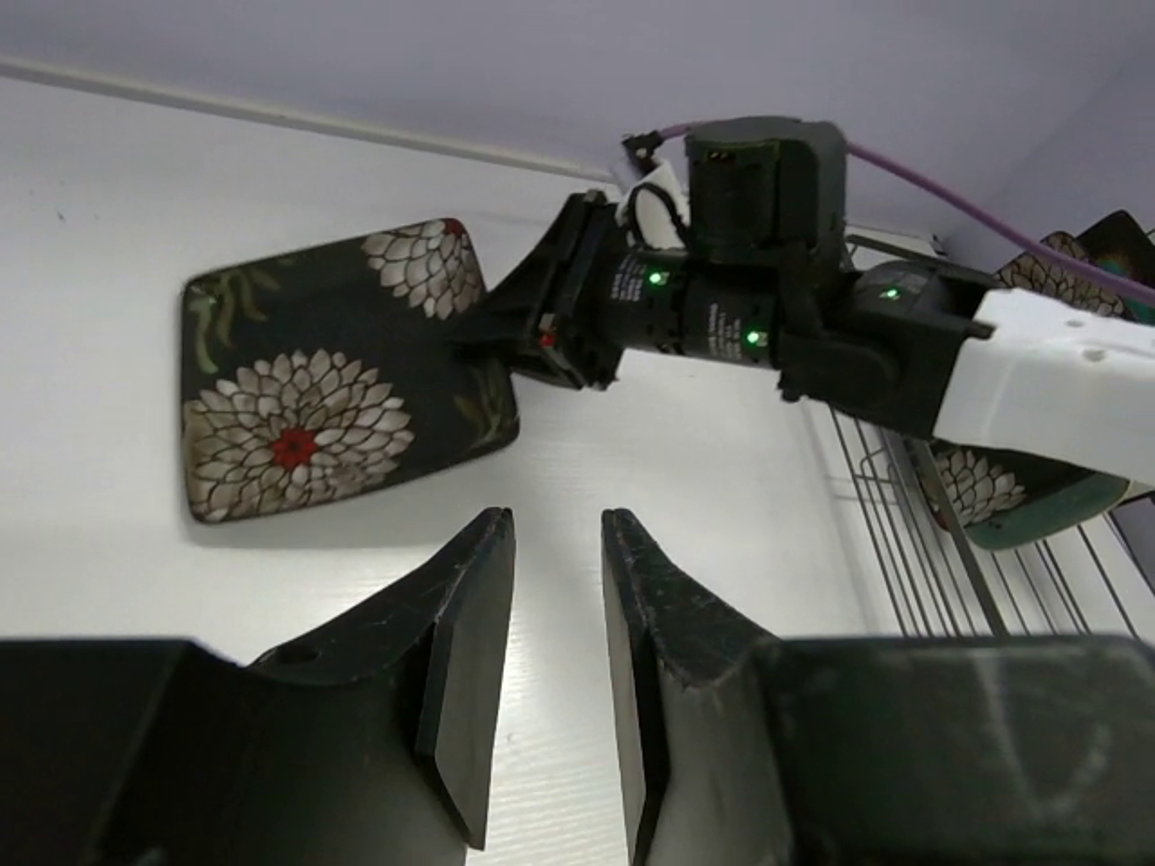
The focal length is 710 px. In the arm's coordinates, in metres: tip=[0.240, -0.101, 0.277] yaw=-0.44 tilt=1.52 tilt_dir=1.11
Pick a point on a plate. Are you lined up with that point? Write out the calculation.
Plate: at (334, 370)
Going straight down, the gripper lands at: (385, 766)
Gap right in the image ≈ -0.068 m
Gap up in the image ≈ 0.211 m
Image right, in the arm's axes = (cos(yaw), sin(yaw)) = (cos(-0.44), sin(-0.44)) = (0.905, -0.426)
Image up, in the arm's axes = (-sin(yaw), cos(yaw)) = (0.426, 0.905)
Move = gap right × image right + gap up × image up = -0.068 × (0.905, -0.426) + 0.211 × (0.426, 0.905) = (0.028, 0.220) m
Target = tip + move = (0.240, -0.101) + (0.028, 0.220) = (0.268, 0.119) m
Length of the move = √(0.028² + 0.220²) = 0.222 m
Lined up (within 0.02 m)? 0.222 ≥ 0.02, so no
